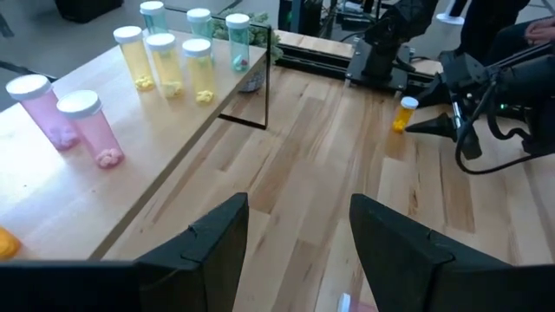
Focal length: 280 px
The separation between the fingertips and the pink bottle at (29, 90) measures 9.0 inches.
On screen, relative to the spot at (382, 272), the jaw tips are higher.
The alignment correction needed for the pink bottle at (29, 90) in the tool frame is 7.7 inches to the left and 1.3 inches up.
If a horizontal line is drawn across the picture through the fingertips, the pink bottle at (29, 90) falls above it.
